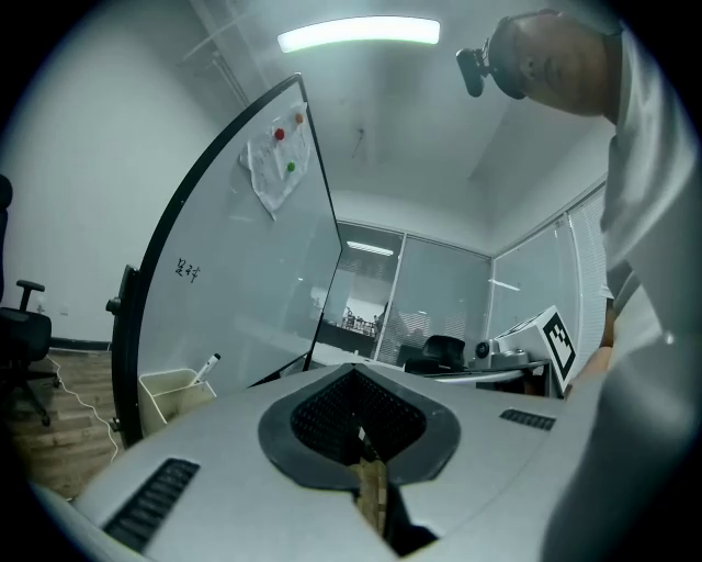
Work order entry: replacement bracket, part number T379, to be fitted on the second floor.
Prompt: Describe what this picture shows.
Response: A fisheye view of an office shows a gripper in the foreground, a large board with a sheet of paper pinned to it on the left, and a person leaning in on the right.

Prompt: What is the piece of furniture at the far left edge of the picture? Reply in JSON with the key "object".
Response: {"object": "office chair"}

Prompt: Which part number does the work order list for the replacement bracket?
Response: The part number listed is T379.

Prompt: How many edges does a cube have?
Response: A cube has 12 edges.

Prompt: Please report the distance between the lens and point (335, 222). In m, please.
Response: 1.00 meters.

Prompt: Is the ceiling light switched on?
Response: Yes, it's on.

